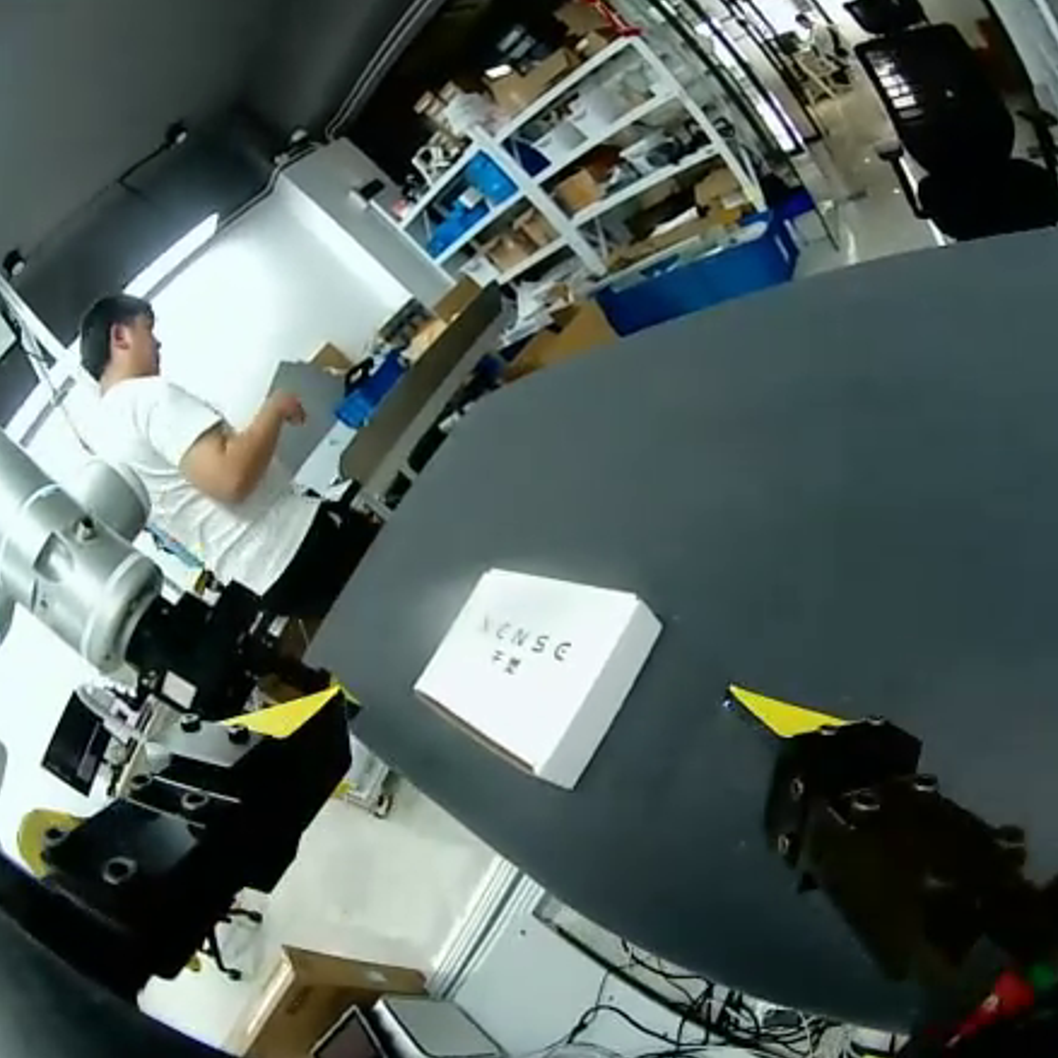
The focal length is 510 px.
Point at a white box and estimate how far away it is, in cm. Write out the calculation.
Position in the image: (536, 666)
Endpoints: (488, 745), (584, 586)
Apparent size = √((584 - 488)² + (745 - 586)²) = 186 px
True size ≈ 13.9 cm
Distance from the camera = focal length × true size / apparent size = 510 × 13.9 / 186 = 38.1 cm
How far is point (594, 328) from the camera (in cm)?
229.4
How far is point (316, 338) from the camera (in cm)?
338.3
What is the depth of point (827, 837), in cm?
5.6
